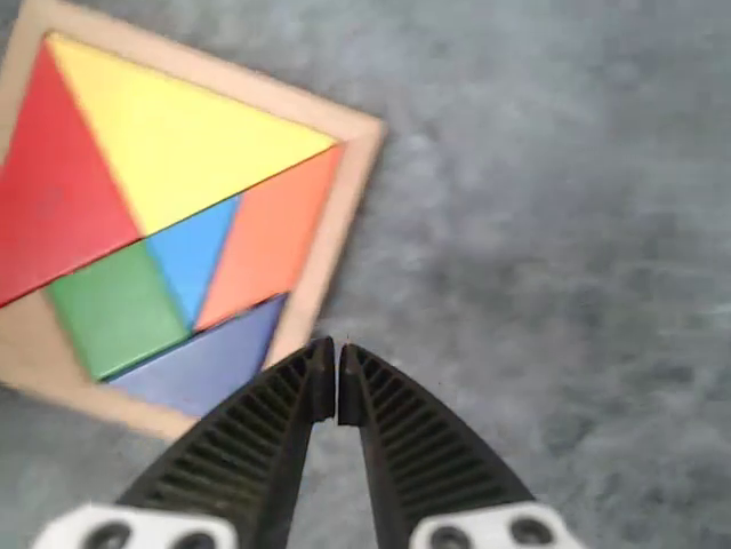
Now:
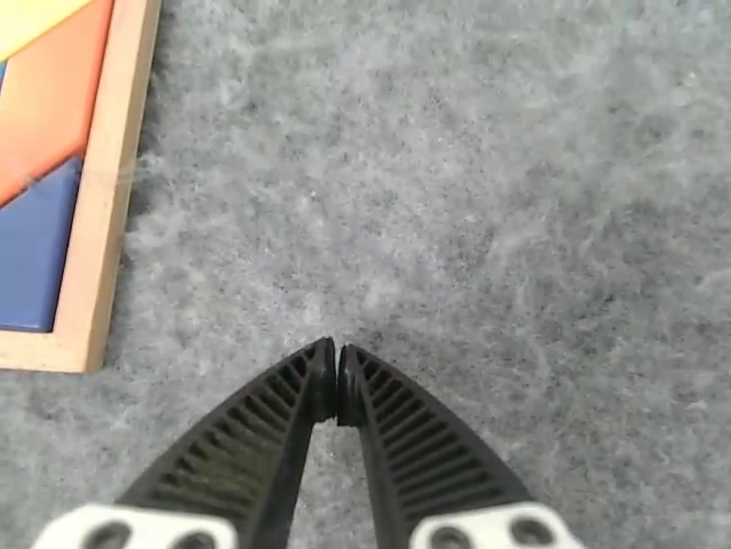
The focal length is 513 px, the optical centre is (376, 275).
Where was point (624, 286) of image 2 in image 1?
[677, 495]
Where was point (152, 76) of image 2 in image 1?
[354, 221]
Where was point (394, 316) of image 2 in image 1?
hidden
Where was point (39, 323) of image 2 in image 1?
hidden
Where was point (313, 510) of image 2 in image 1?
out of view
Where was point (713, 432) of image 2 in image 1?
out of view
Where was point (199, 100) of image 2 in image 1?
[388, 252]
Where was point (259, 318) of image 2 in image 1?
hidden
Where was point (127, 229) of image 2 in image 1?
hidden
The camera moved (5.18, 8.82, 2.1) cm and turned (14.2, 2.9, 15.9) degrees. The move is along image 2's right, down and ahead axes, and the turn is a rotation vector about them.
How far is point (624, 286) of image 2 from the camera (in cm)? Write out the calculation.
Same point in image 1: (677, 495)
Lens distortion: small
Corrected for the turn = (677, 495) rotated by (-14.2, -2.9, -15.9) degrees = (749, 551)
Parallax in y = 551 - 286 = 265 px
Pixels from centre = 551 - 275 = 276 px
Depth = (focal length * move down - pixels from centre * move ahead) / parallax = (513 * 8.82 - 276 * 2.1) / 265 = (4524.66 - 579.6) / 265 = 3945.06 / 265 = 14.9 cm
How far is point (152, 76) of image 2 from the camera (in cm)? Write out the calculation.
Same point in image 1: (354, 221)
Lens distortion: small
Corrected for the turn = (354, 221) rotated by (-14.2, -2.9, -15.9) degrees = (332, 359)
Parallax in y = 359 - 76 = 283 px
Pixels from centre = 359 - 275 = 84 px
Depth = (focal length * move down - pixels from centre * move ahead) / parallax = (513 * 8.82 - 84 * 2.1) / 283 = (4524.66 - 176.4) / 283 = 4348.26 / 283 = 15.4 cm
